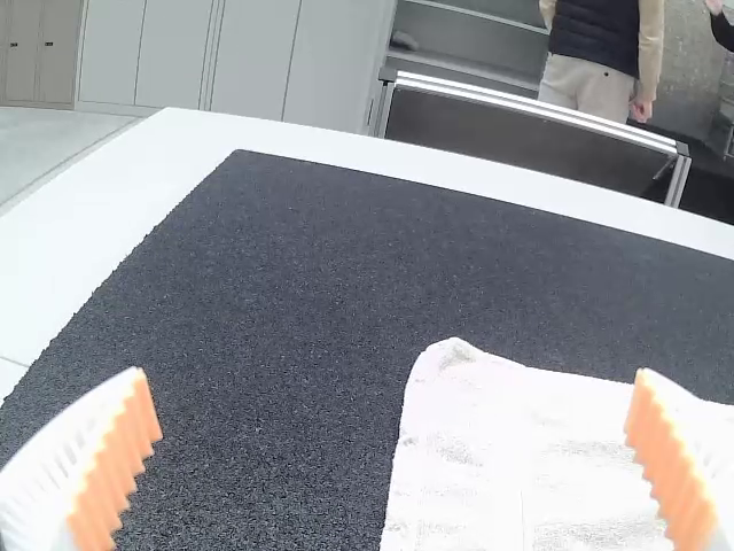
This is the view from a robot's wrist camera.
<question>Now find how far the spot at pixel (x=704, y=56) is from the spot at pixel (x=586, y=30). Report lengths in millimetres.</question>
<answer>Looks like 2447 millimetres.</answer>
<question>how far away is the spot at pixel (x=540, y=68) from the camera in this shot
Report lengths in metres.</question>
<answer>It's 3.819 metres away.</answer>
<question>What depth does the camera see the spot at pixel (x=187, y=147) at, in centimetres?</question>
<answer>It's roughly 87.5 centimetres from the lens.</answer>
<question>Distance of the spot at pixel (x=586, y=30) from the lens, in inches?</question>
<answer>Approximately 82.2 inches.</answer>
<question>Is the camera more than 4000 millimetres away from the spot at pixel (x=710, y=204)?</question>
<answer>no</answer>
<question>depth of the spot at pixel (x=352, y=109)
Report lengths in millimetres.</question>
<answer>Depth: 3667 millimetres.</answer>
